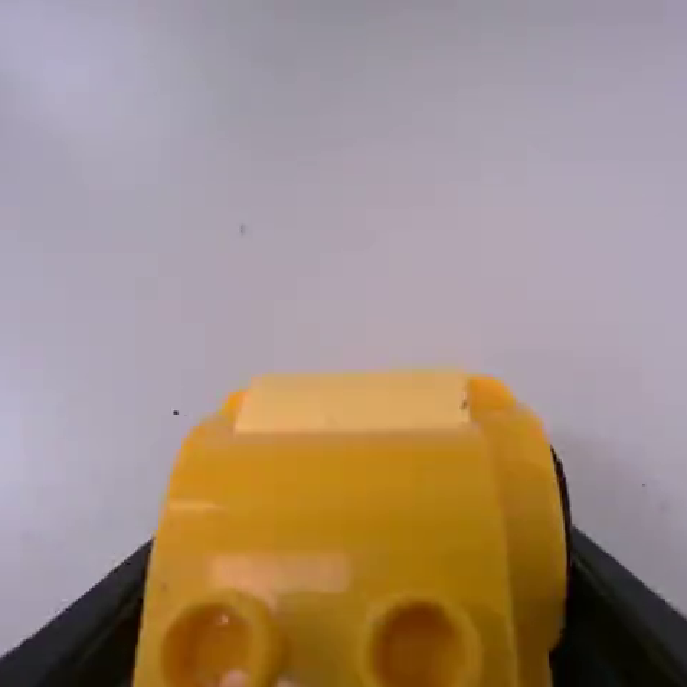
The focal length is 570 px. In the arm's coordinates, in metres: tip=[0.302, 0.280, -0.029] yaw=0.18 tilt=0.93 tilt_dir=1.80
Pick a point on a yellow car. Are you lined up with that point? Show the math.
Yellow car: at (337, 503)
Spot straight below the gripper: (371, 559)
Offset right in the picture ~ -0.002 m
Offset up in the picture ~ 0.001 m
Picture right, in the arm's axes = (cos(yaw), sin(yaw)) = (cos(0.18), sin(0.18)) = (0.984, 0.179)
Picture up, in the arm's axes = (-sin(yaw), cos(yaw)) = (-0.179, 0.984)
Move = offset right * picture right + offset up * picture up = -0.002 * (0.984, 0.179) + 0.001 * (-0.179, 0.984) = (-0.002, 0.001) m
Goal = tip + move = (0.302, 0.280) + (-0.002, 0.001) = (0.300, 0.281) m
Distance to move = sqrt((-0.002)**2 + 0.001**2) = 0.002 m
Lined up (within 0.02 m)? 0.002 < 0.02, so yes
